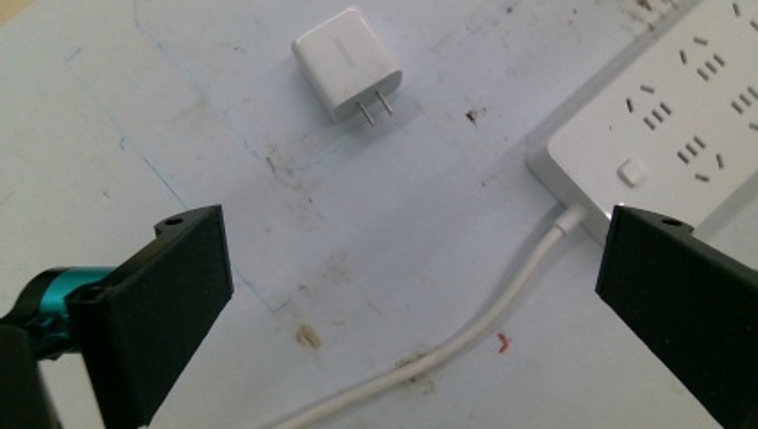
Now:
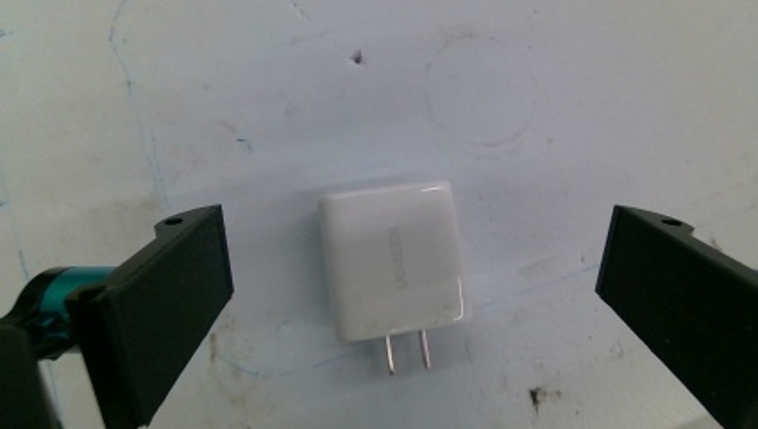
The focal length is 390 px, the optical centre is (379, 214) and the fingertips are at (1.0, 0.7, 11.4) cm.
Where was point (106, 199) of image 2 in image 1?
[176, 111]
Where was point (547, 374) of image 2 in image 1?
[473, 101]
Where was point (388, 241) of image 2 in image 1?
[335, 45]
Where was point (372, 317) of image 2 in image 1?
[344, 88]
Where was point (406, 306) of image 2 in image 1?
[360, 75]
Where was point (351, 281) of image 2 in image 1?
[324, 75]
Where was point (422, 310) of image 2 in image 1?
[369, 74]
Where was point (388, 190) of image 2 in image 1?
[325, 23]
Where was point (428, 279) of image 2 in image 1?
[366, 56]
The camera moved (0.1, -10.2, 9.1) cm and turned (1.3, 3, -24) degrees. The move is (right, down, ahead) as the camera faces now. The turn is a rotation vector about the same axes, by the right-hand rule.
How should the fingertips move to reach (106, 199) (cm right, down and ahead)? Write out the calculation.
Match in image 1: (176, 111)
Lens distortion: small
Without the rotation = (176, 111) rotated by (-1.3, -3, 24) degrees = (211, 39)
Shift in y = 39 - 199 = -160 px
Pixels from centre = 39 - 214 = -175 px
Depth = (focal length * move down - pixels from centre * move ahead) / shift = (390 * (-10.2) - (-175) * 9.1) / (-160) = (-3978 - (-1592.5)) / (-160) = -2385.5 / (-160) = 14.9 cm
Right of the camera ~ -10.6 cm
Down from the camera ~ -0.6 cm
Offset = (right, down, depth) - fingertips = (-10.6, -0.6, 14.9) - (1.0, 0.7, 11.4) = (-11.6, -1.3, 3.5) cm
Would closing now pinch that exact spot? no
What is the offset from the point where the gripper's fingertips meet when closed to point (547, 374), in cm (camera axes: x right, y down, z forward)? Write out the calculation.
Match in image 1: (473, 101)
Lens distortion: small
Without the rotation = (473, 101) rotated by (-1.3, -3, 24) degrees = (487, 155)
Shift in y = 155 - 374 = -219 px
Pixels from centre = 155 - 214 = -59 px
Depth = (focal length * move down - pixels from centre * move ahead) / shift = (390 * (-10.2) - (-59) * 9.1) / (-219) = (-3978 - (-536.9)) / (-219) = -3441.1 / (-219) = 15.7 cm
Right of the camera = (x - centre x) * depth / focal length = (547 - 379) * 15.7 / 390 = 6.8 cm
Down from the camera = (y - centre y) * depth / focal length = (374 - 214) * 15.7 / 390 = 6.4 cm
Offset = (right, down, depth) - fingertips = (6.8, 6.4, 15.7) - (1.0, 0.7, 11.4) = (5.8, 5.7, 4.3) cm
Would closing now pinch that exact spot? no
